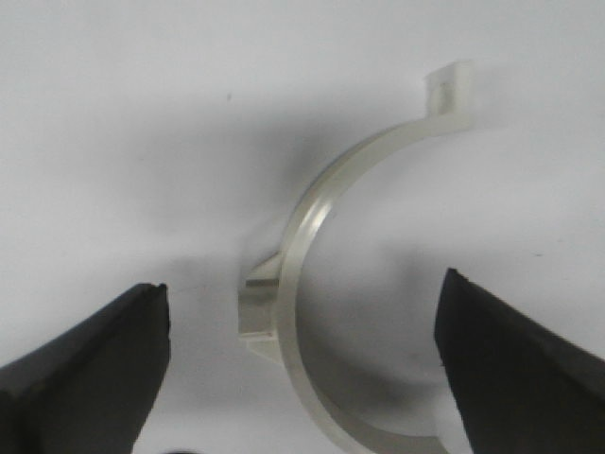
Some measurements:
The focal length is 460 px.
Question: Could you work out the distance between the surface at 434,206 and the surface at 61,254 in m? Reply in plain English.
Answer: Measured point to point, the surface at 434,206 and the surface at 61,254 are 0.129 m apart.

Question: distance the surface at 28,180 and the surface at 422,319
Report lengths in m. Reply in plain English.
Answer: A string stretched from the surface at 28,180 to the surface at 422,319 would measure 0.143 m.

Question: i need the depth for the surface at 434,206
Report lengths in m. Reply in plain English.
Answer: The depth of the surface at 434,206 is 0.170 m.

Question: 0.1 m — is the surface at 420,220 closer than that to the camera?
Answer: Nope

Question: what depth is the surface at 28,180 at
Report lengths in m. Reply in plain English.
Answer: The distance between the lens and the surface at 28,180 is 0.150 m.

